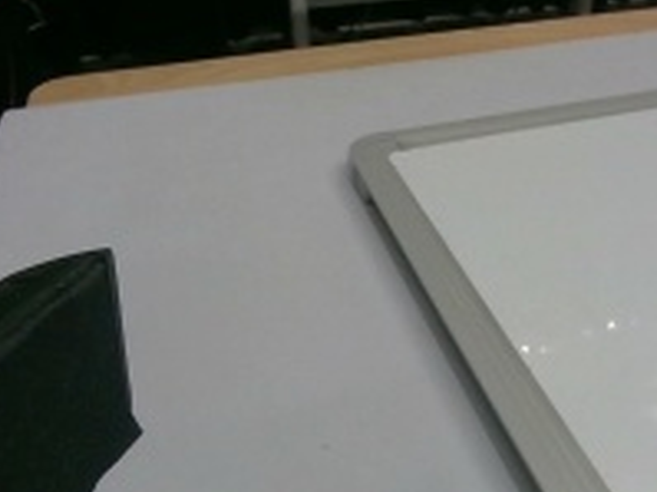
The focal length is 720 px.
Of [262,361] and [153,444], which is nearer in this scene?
[153,444]

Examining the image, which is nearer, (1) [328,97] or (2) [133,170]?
(2) [133,170]

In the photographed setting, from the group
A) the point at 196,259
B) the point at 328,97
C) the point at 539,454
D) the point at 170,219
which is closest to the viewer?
the point at 539,454

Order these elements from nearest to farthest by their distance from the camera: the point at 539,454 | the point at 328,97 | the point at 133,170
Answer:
the point at 539,454
the point at 133,170
the point at 328,97

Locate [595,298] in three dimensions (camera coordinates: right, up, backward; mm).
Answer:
(94, -19, -243)

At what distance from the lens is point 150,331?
262 millimetres

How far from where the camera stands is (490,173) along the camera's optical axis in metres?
0.314

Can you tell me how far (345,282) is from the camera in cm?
27.4

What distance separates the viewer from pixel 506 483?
19.4cm

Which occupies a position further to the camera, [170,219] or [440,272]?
[170,219]

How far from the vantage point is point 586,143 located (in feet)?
1.076

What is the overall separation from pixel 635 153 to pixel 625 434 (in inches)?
6.58

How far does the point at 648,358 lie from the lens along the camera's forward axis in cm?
21.8

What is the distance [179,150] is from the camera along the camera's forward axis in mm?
374

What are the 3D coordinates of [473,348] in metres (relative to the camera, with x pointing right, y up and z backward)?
(0.046, -0.033, -0.224)

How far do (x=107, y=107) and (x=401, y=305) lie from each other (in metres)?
0.244

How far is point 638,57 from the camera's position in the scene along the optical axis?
42.8 cm

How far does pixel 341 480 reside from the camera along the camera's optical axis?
0.201 meters

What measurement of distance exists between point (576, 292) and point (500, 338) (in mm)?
39

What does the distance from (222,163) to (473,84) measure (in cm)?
15.5

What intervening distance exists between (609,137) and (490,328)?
15.2 centimetres

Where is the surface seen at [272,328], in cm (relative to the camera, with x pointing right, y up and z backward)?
(-1.9, -2.9, -25.7)
